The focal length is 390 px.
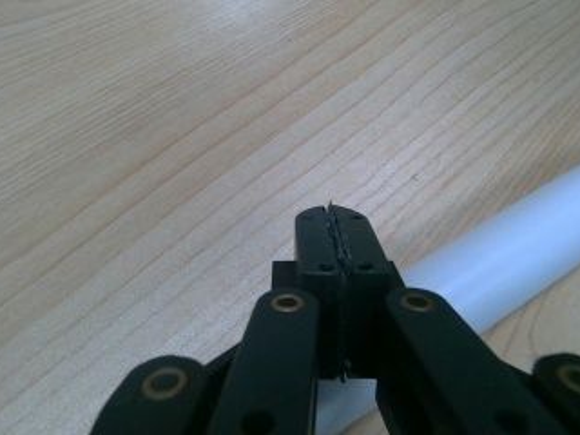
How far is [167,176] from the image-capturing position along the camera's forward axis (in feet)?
0.45

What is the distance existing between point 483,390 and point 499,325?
0.08 meters

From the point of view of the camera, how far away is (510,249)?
0.352ft

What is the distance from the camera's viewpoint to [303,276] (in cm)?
7.8

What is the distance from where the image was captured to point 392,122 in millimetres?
148

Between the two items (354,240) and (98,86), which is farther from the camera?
(98,86)

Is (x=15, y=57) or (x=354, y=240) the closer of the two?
(x=354, y=240)

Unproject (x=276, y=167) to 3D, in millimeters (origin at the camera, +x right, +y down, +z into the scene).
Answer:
(-5, -18, 139)

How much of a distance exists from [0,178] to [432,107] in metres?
0.16

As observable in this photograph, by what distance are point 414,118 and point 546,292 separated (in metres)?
0.07

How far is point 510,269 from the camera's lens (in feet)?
0.32

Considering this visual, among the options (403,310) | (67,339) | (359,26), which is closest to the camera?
(403,310)

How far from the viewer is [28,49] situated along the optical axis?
0.16m

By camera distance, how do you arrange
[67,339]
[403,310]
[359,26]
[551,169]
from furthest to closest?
[359,26] → [551,169] → [67,339] → [403,310]

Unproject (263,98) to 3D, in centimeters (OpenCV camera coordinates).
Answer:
(-1.0, -4.5, 15.0)

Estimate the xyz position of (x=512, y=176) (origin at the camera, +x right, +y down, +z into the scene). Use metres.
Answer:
(0.080, -0.015, 0.141)

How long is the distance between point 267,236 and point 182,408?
8.0cm

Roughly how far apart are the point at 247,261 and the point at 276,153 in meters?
0.04

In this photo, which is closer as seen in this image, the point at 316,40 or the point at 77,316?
the point at 77,316

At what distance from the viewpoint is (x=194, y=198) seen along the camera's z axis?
134 mm

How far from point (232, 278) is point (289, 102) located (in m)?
0.07

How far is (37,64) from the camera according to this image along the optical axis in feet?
0.50

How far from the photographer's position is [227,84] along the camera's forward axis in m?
0.15
